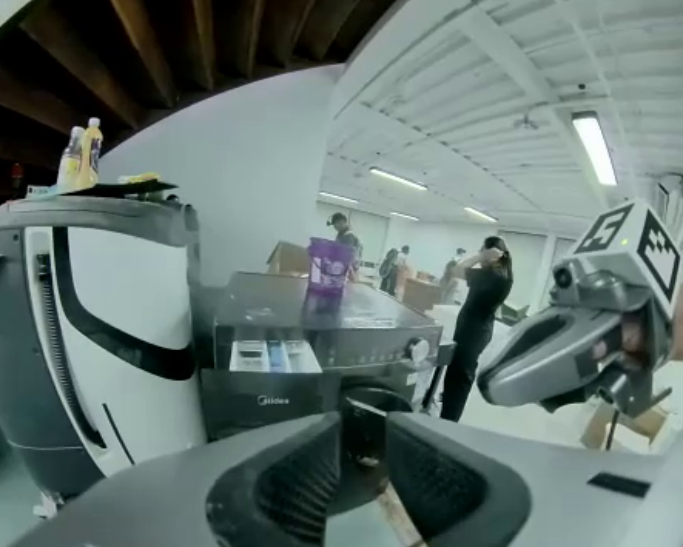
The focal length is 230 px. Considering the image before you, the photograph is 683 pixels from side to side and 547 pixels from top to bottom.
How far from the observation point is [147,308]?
0.496 meters

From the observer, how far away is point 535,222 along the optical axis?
4164 mm

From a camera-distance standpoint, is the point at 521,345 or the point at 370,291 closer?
the point at 521,345

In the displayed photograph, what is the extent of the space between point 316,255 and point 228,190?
127.2 centimetres

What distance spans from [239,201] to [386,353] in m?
1.658

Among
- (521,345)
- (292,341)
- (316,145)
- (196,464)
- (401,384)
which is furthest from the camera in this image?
(316,145)

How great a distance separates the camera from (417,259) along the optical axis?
6084mm

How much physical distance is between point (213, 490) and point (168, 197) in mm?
879

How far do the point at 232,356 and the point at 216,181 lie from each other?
1635mm

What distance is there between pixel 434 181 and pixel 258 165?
3.653m

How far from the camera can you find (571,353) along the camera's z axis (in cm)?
10.3

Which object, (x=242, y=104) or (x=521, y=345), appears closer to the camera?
(x=521, y=345)

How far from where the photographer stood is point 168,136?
1.381 m

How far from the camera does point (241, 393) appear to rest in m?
0.310

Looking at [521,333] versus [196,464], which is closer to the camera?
[196,464]

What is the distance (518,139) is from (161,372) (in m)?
3.462

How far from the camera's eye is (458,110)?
206.1 centimetres

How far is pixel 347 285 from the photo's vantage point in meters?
1.016

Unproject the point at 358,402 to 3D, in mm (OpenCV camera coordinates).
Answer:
(38, 315, 510)

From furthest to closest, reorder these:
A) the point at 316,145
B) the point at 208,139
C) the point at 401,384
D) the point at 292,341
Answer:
the point at 316,145 → the point at 208,139 → the point at 401,384 → the point at 292,341

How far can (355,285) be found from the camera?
1.045 metres

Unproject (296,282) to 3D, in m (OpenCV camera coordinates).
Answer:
(-0.176, 0.035, 0.908)

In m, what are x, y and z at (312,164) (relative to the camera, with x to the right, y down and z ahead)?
(-0.263, -0.963, 1.963)
